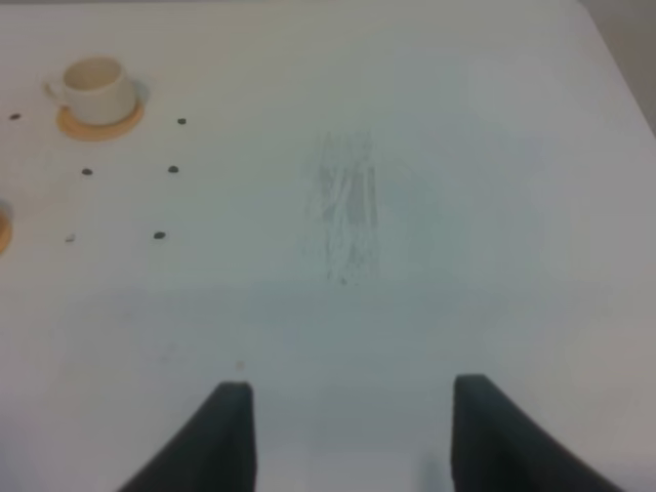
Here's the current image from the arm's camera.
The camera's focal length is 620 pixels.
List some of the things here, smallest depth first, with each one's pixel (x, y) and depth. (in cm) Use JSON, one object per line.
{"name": "round wooden coaster", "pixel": [5, 224], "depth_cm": 46.7}
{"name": "beige cup", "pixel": [97, 90], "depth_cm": 50.6}
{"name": "round wooden coaster", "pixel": [66, 122], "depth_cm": 54.0}

